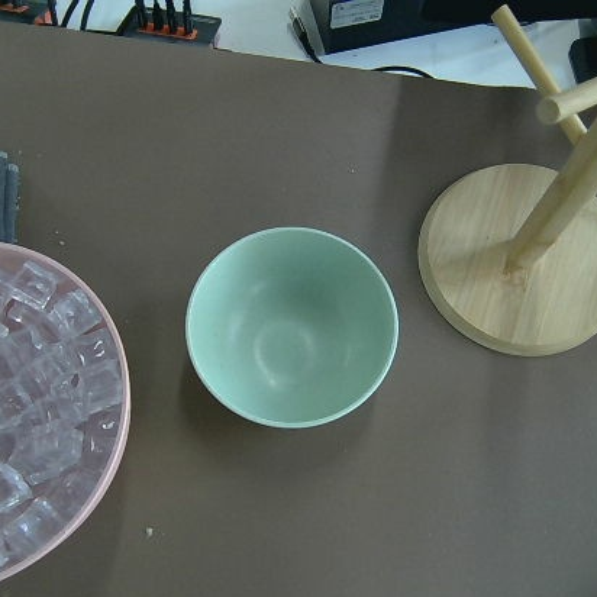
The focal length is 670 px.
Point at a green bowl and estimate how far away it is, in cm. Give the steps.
Pixel: (291, 312)
Edge pixels: (186, 327), (397, 327)
Apparent span = 397 - 186 = 211 px
Physical span ≈ 13.4 cm
Distance from the camera = focal length × physical span / apparent span = 670 × 13.4 / 211 = 42.5 cm
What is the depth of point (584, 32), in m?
0.683
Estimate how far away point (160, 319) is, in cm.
48.5
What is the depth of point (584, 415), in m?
0.464
